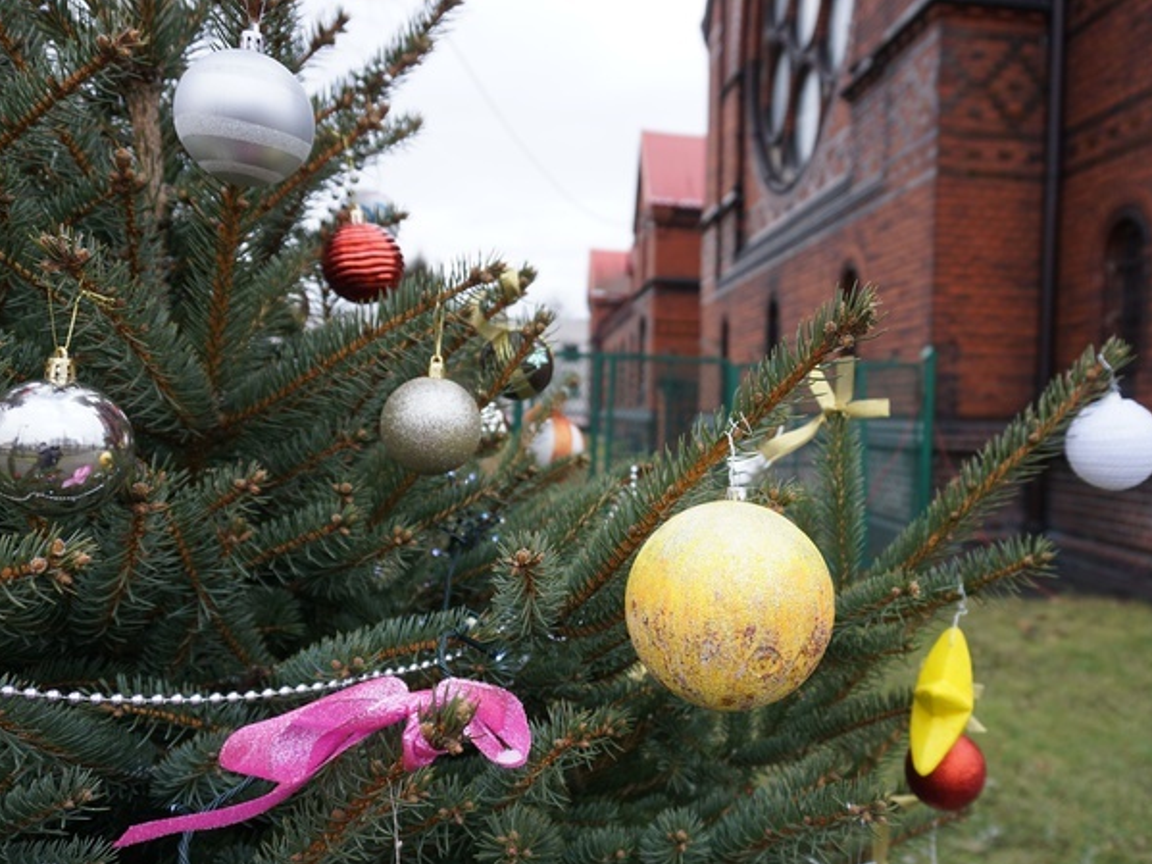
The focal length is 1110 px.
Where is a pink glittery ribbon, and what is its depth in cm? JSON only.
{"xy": [343, 732], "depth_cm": 47.5}
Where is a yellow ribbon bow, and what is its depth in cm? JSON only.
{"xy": [827, 406], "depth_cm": 62.8}
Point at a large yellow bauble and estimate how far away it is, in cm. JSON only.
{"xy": [729, 605], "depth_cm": 43.9}
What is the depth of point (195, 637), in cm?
56.1
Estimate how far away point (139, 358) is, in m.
0.51
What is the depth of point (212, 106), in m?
0.48
